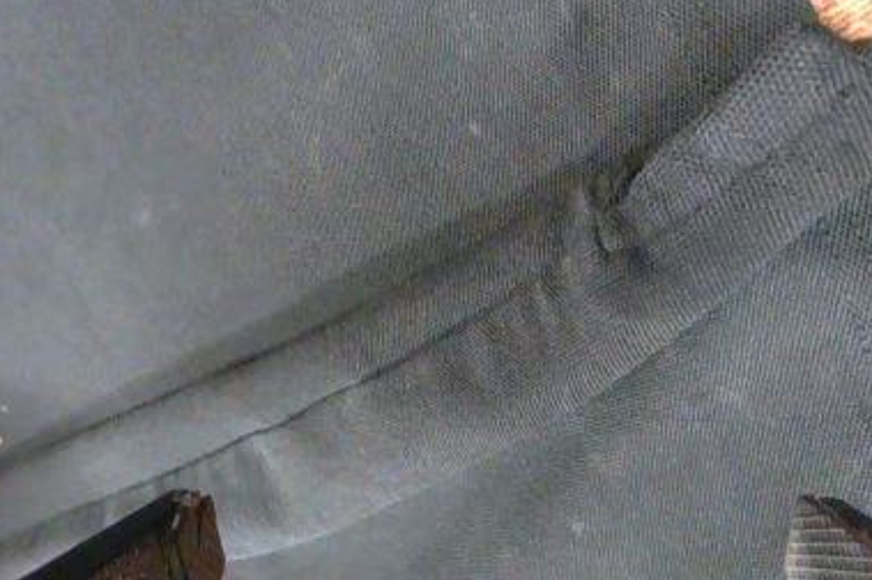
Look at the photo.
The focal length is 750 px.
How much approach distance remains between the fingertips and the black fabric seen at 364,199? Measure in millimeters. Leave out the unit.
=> 85
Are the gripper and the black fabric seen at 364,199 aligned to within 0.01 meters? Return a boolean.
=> False
